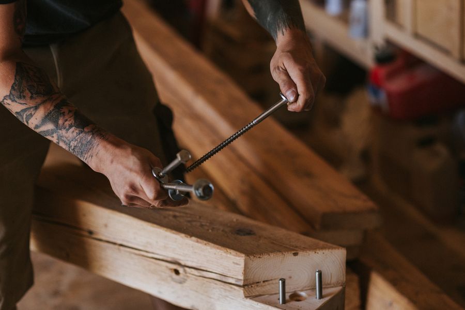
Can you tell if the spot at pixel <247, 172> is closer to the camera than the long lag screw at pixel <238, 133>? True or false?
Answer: false
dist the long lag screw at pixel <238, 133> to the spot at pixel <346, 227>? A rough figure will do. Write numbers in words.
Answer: thirty-eight centimetres
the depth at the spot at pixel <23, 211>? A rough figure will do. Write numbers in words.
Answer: one hundred thirty-eight centimetres
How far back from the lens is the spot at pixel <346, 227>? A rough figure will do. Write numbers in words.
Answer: one hundred fifty centimetres
